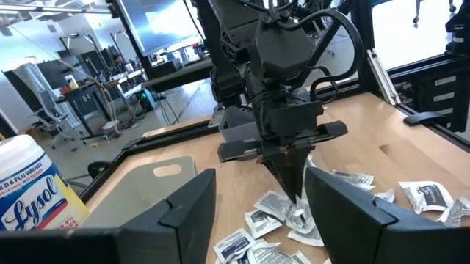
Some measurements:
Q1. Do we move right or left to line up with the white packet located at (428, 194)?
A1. right

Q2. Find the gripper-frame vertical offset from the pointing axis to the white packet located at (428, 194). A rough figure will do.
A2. down: 0.11 m

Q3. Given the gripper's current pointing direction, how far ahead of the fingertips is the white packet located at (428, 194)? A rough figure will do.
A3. 0.15 m

